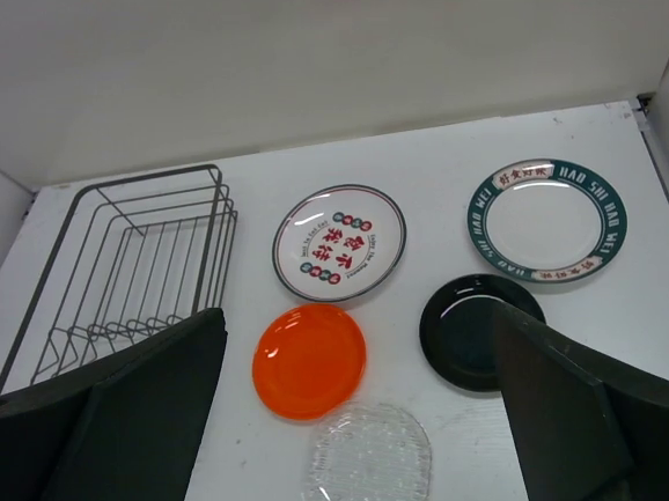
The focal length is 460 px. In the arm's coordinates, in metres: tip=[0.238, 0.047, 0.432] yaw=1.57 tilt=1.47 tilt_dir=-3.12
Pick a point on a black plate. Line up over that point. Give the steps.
Black plate: pixel (456, 326)
Where the gripper would land: (456, 484)
Error right in the image ≈ 0.020 m
Error up in the image ≈ 0.177 m
Image right, in the arm's axes = (cos(yaw), sin(yaw)) = (cos(1.57), sin(1.57)) = (0.001, 1.000)
Image up, in the arm's axes = (-sin(yaw), cos(yaw)) = (-1.000, 0.001)
Move = error right × image right + error up × image up = 0.020 × (0.001, 1.000) + 0.177 × (-1.000, 0.001) = (-0.177, 0.020) m
Goal = tip + move = (0.238, 0.047) + (-0.177, 0.020) = (0.061, 0.067) m
Length of the move = √((-0.177)² + 0.020²) = 0.178 m
Already lined up (within 0.02 m)? 0.178 ≥ 0.02, so no
